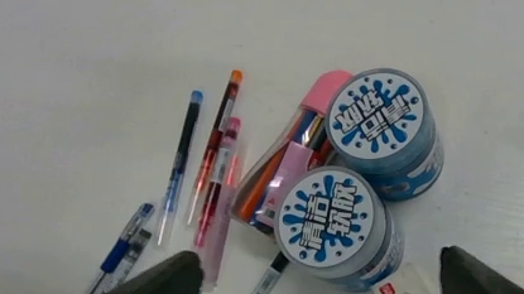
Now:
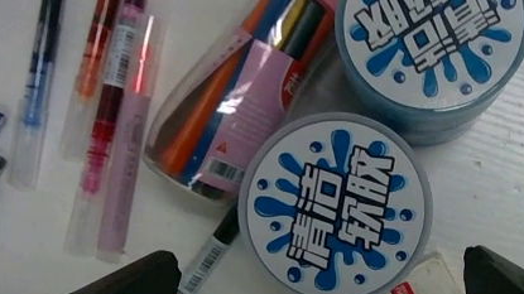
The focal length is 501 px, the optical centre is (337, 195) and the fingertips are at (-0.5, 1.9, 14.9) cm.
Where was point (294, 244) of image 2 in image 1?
[303, 238]
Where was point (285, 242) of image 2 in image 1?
[298, 237]
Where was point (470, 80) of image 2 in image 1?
[396, 141]
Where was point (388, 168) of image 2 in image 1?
[353, 192]
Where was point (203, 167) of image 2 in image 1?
[260, 212]
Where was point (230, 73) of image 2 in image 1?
[277, 160]
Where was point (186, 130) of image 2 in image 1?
[251, 194]
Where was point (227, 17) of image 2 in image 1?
[279, 133]
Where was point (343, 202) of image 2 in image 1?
[329, 212]
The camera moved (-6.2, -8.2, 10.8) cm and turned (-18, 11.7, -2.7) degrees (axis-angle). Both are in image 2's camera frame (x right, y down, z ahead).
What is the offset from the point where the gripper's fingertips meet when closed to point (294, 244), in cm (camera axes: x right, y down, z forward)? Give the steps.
Match in image 1: (303, 238)
Lens distortion: small
With the camera's turn undone = (303, 238) rotated by (18, -11.7, 2.7) degrees = (196, 72)
Disparity in y = 72 - 244 = -172 px
Pixels from centre = 72 - 195 = -123 px
Depth = (focal length * move down - pixels from centre * move ahead) / disparity = (501 * (-8.2) - (-123) * 10.8) / (-172) = (-4108.2 - (-1328.4)) / (-172) = -2779.8 / (-172) = 16.2 cm
Right of the camera = (x - centre x) * depth / focal length = (294 - 337) * 16.2 / 501 = -1.4 cm
Down from the camera = (y - centre y) * depth / focal length = (244 - 195) * 16.2 / 501 = 1.6 cm
Offset = (right, down, depth) - fingertips = (-1.4, 1.6, 16.2) - (-0.5, 1.9, 14.9) = (-0.9, -0.3, 1.3) cm
Between the fingers? maybe
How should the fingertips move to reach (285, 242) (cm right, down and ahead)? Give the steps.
Match in image 1: (298, 237)
Lens distortion: small
With the camera's turn undone = (298, 237) rotated by (18, -11.7, 2.7) degrees = (191, 71)
Disparity in y = 71 - 242 = -171 px
Pixels from centre = 71 - 195 = -124 px
Depth = (focal length * move down - pixels from centre * move ahead) / disparity = (501 * (-8.2) - (-124) * 10.8) / (-171) = (-4108.2 - (-1339.2)) / (-171) = -2769 / (-171) = 16.2 cm
Right of the camera = (x - centre x) * depth / focal length = (285 - 337) * 16.2 / 501 = -1.7 cm
Down from the camera = (y - centre y) * depth / focal length = (242 - 195) * 16.2 / 501 = 1.5 cm
Offset = (right, down, depth) - fingertips = (-1.7, 1.5, 16.2) - (-0.5, 1.9, 14.9) = (-1.2, -0.4, 1.3) cm
Between the fingers? maybe
